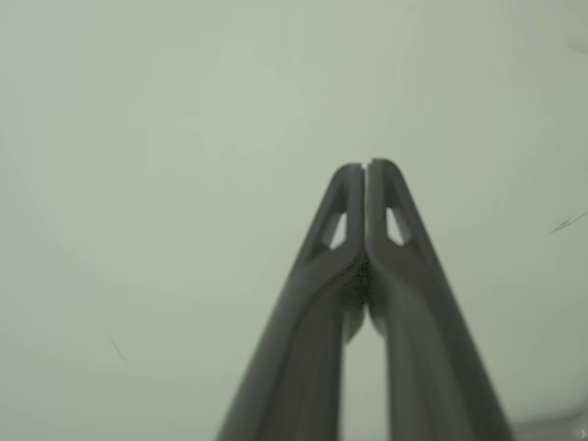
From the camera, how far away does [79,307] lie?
76.9 centimetres

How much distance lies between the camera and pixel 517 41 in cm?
53.9

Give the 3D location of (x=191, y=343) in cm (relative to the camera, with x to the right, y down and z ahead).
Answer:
(-14.6, 17.5, 82.5)

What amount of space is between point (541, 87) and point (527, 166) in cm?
10.8

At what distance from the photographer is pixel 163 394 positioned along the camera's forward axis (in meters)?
0.90

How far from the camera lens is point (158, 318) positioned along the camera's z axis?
0.79 metres

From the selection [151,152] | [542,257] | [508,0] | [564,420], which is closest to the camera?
[508,0]

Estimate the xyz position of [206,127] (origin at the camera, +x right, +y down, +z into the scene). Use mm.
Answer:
(-96, -103, 598)

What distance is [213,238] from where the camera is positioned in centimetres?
70.2

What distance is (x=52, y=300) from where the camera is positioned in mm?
761

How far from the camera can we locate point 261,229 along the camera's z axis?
0.70 metres

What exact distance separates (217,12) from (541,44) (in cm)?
33.9

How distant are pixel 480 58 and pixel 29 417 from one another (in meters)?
0.86

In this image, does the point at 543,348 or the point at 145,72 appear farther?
the point at 543,348

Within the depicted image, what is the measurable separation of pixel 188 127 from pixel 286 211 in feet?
0.53

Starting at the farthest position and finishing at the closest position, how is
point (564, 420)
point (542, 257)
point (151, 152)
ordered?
point (564, 420) > point (542, 257) > point (151, 152)

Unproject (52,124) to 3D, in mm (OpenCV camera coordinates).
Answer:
(-256, -103, 590)

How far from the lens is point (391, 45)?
54.0 centimetres

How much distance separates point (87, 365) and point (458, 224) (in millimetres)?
573

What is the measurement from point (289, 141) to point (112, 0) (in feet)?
0.75

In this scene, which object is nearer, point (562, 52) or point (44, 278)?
point (562, 52)

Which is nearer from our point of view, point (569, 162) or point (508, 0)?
point (508, 0)

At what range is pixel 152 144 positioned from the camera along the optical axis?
2.004ft
